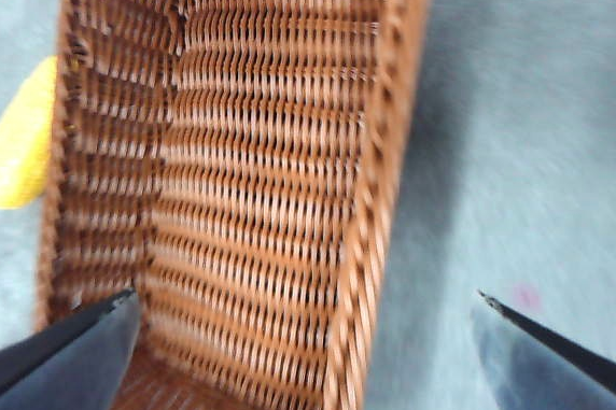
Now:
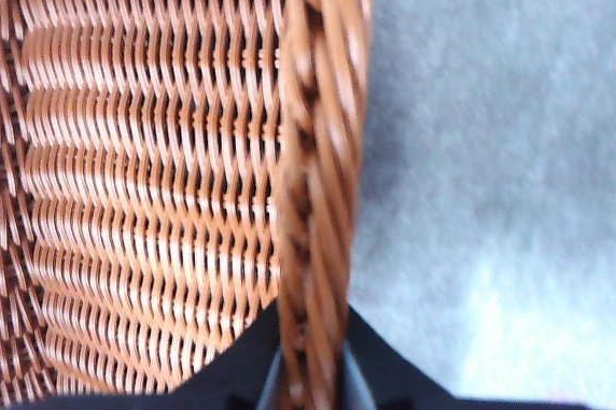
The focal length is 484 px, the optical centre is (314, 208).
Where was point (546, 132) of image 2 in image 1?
[498, 115]
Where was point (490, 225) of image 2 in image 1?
[469, 174]
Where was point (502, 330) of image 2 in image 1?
[480, 244]
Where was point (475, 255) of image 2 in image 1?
[461, 195]
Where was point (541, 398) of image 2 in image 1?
[507, 288]
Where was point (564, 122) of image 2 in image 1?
[508, 108]
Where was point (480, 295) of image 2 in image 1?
[465, 221]
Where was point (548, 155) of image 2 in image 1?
[500, 128]
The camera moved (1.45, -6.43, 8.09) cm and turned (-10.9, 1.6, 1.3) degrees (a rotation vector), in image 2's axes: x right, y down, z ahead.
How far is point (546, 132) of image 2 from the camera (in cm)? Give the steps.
Same point in image 1: (498, 115)
Lens distortion: small
With the camera's turn undone = (498, 115) rotated by (10.9, -1.6, -1.3) degrees = (489, 12)
Disparity in y = 12 - 132 = -120 px
Pixels from centre = 12 - 208 = -196 px
Depth = (focal length · move down - pixels from centre · move ahead) / disparity = (484 · (-6.43) - (-196) · 8.09) / (-120) = (-3112.12 - (-1585.64)) / (-120) = -1526.48 / (-120) = 12.7 cm
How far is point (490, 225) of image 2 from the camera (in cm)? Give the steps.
Same point in image 1: (469, 174)
Lens distortion: small
With the camera's turn undone = (469, 174) rotated by (10.9, -1.6, -1.3) degrees = (457, 76)
Disparity in y = 76 - 225 = -149 px
Pixels from centre = 76 - 208 = -132 px
Depth = (focal length · move down - pixels from centre · move ahead) / disparity = (484 · (-6.43) - (-132) · 8.09) / (-149) = (-3112.12 - (-1067.88)) / (-149) = -2044.24 / (-149) = 13.7 cm
